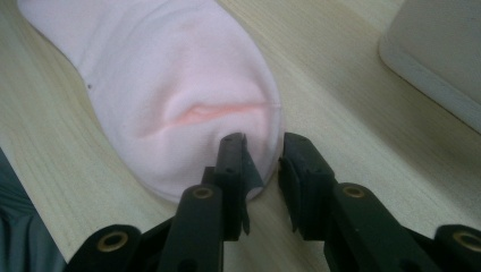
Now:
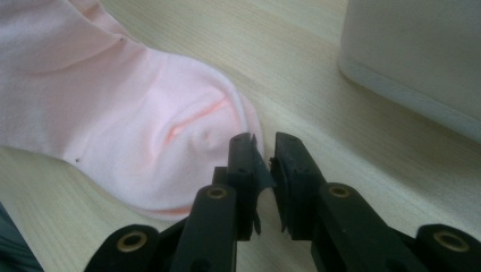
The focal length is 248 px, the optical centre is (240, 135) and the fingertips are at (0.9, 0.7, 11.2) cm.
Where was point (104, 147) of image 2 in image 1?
[116, 89]
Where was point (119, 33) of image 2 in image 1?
out of view
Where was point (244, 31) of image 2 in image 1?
out of view
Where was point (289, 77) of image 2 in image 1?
[326, 53]
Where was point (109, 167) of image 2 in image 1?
[117, 118]
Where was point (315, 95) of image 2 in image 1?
[350, 76]
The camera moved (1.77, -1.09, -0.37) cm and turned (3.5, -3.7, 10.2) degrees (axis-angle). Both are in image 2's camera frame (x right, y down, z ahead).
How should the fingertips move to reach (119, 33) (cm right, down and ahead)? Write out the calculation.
Match in image 1: out of view, so can't triangulate
Depth by eye ≈ 15.7 cm
Right of the camera = (x − centre x) × depth / focal length = (119 − 240) × 15.7 / 248 = -7.7 cm
Down from the camera = (y − centre y) × depth / focal length = (33 − 135) × 15.7 / 248 = -6.5 cm
Offset = (right, down, depth) − fingertips = (-7.7, -6.5, 15.7) − (0.9, 0.7, 11.2) = (-8.6, -7.2, 4.5) cm
Is that point where the fingertips would close? no
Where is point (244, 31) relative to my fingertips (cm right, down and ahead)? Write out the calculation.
Match in image 1: out of view, so can't triangulate
Depth by eye ≈ 14.2 cm
Right of the camera = (x − centre x) × depth / focal length = (244 − 240) × 14.2 / 248 = 0.2 cm
Down from the camera = (y − centre y) × depth / focal length = (31 − 135) × 14.2 / 248 = -6.0 cm
Offset = (right, down, depth) − fingertips = (0.2, -6.0, 14.2) − (0.9, 0.7, 11.2) = (-0.7, -6.7, 3.0) cm
Is that point where the fingertips would close? no
